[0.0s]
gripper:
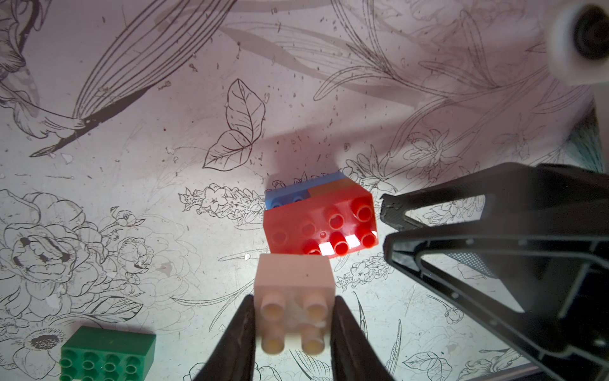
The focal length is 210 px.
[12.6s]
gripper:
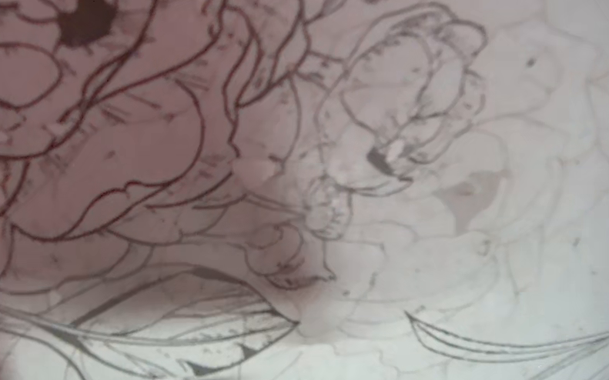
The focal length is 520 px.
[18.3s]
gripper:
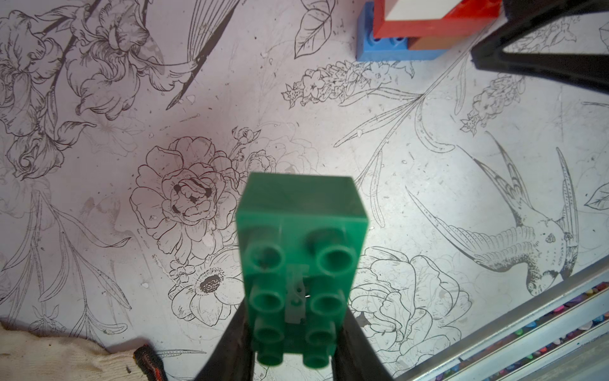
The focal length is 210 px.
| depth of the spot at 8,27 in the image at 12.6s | 6.4 cm. |
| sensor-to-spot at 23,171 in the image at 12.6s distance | 7.4 cm. |
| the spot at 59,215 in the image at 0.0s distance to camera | 16.3 cm. |
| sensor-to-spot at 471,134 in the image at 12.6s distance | 10.1 cm. |
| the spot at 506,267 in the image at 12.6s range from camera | 12.2 cm. |
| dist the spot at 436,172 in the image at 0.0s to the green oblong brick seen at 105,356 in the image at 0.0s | 31.4 cm. |
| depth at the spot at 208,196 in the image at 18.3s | 19.8 cm. |
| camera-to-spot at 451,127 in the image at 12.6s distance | 9.9 cm. |
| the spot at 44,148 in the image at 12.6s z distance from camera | 7.4 cm. |
